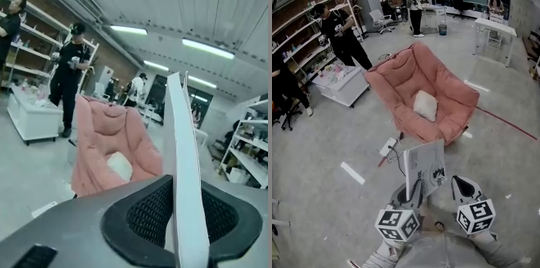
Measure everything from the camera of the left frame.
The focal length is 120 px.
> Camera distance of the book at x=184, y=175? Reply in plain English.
It's 0.09m away.
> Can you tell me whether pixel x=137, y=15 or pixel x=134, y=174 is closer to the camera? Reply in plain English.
That would be pixel x=134, y=174.
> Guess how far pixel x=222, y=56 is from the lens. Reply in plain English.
Close to 2.26m.
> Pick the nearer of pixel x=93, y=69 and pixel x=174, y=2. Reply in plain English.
Going with pixel x=174, y=2.
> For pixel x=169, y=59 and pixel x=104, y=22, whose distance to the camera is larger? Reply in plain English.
Pixel x=169, y=59 is the farther one.
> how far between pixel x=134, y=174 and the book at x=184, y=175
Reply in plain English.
Just about 0.92m.
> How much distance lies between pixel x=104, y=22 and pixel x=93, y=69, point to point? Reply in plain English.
I'd say 1.61m.
